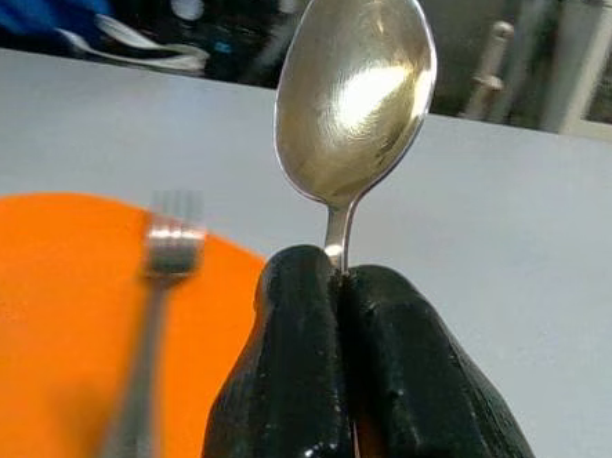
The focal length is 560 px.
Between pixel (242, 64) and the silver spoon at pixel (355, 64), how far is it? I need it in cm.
82.6 cm
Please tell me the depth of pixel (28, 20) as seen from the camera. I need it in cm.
69.7 cm
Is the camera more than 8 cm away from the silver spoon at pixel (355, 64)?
yes
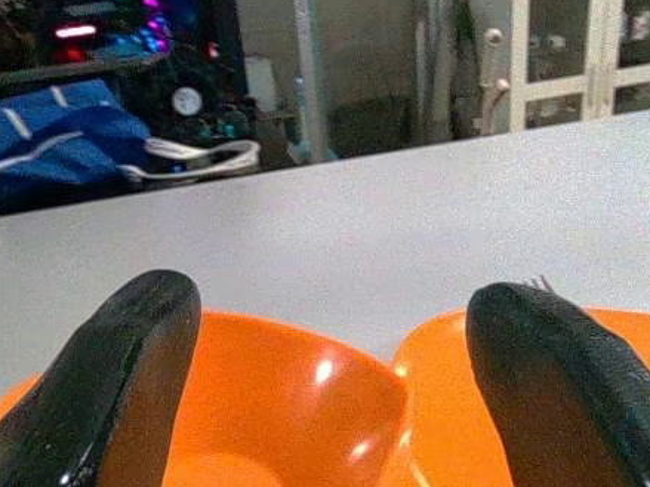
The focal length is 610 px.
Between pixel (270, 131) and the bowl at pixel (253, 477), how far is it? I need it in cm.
75.8 cm
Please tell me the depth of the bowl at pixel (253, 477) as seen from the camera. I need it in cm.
26.5 cm
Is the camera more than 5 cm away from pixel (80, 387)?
yes
